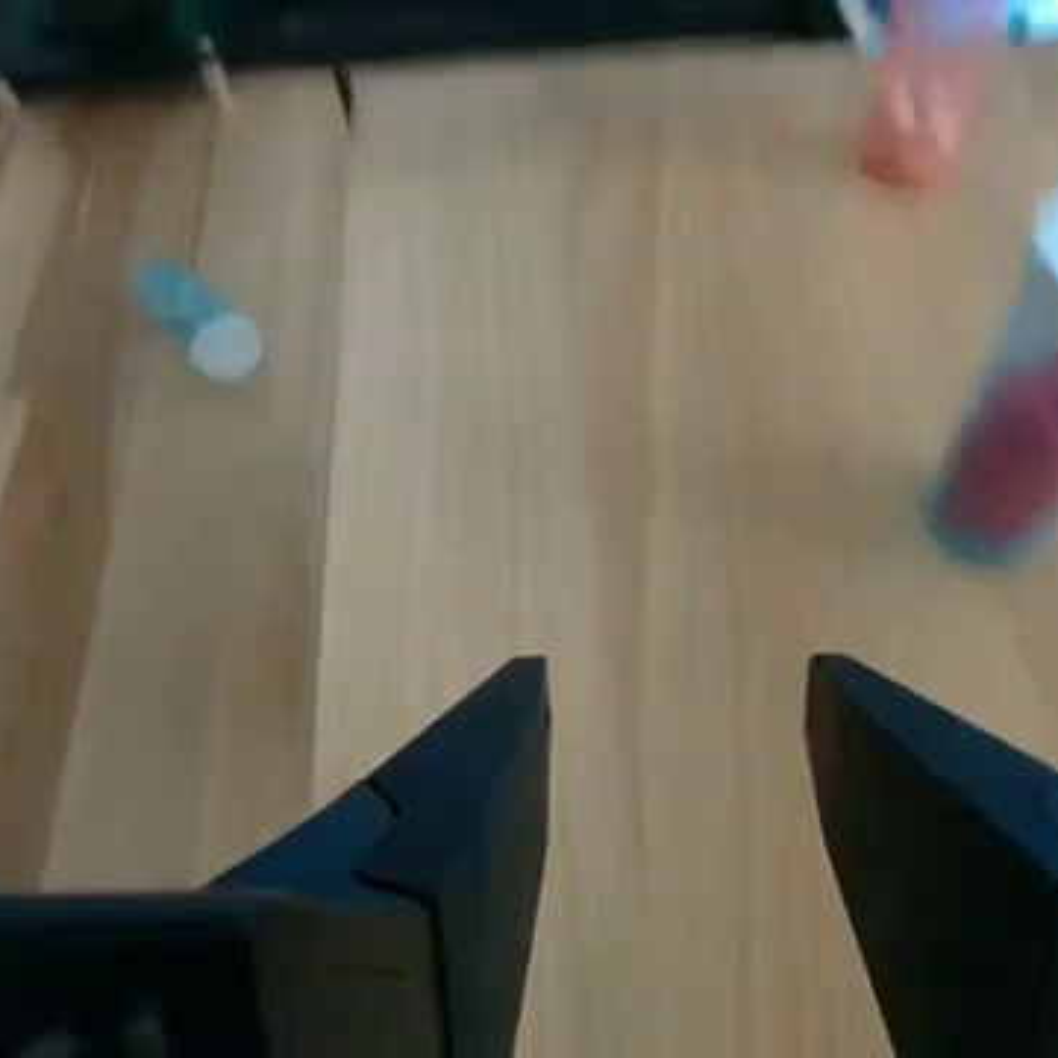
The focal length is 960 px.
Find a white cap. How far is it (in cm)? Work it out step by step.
Position in the image: (227, 348)
Edge pixels: (202, 372), (251, 322)
Apparent size = sqrt((251 - 202)^2 + (372 - 322)^2) = 70 px
Physical size ≈ 2.8 cm
Distance = focal length * physical size / apparent size = 960 * 2.8 / 70 = 38.4 cm
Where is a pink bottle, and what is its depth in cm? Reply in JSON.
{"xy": [933, 45], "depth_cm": 19.6}
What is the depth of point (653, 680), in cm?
15.4
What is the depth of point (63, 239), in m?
0.424
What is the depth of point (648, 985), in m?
0.129
